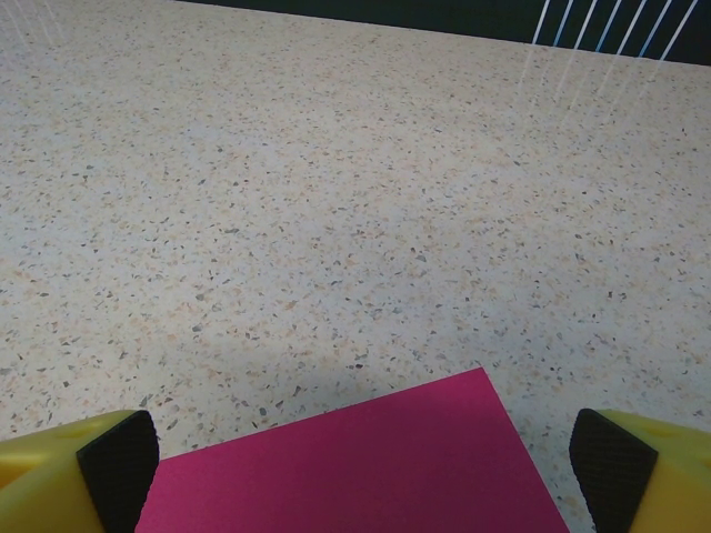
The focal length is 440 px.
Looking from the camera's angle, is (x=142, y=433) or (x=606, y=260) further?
(x=606, y=260)

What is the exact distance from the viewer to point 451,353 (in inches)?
7.57

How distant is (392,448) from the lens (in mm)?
166

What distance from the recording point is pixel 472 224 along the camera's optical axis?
0.243 meters

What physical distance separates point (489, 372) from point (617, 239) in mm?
119

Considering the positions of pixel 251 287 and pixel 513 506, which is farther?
pixel 251 287

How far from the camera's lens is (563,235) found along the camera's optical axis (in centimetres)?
24.1

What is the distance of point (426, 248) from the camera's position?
0.231m

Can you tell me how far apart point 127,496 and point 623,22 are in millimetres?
468

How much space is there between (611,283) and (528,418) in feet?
0.303

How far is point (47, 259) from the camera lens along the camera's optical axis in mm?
218

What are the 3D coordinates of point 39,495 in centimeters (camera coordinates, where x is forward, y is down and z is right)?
(6.1, 3.2, -4.5)

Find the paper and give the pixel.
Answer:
(356, 468)

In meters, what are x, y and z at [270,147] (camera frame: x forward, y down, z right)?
(0.282, -0.080, -0.056)

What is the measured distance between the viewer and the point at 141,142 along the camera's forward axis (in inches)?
11.03

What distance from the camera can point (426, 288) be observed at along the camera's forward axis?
0.214 metres

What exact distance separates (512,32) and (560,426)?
0.358 m

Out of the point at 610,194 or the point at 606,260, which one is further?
the point at 610,194
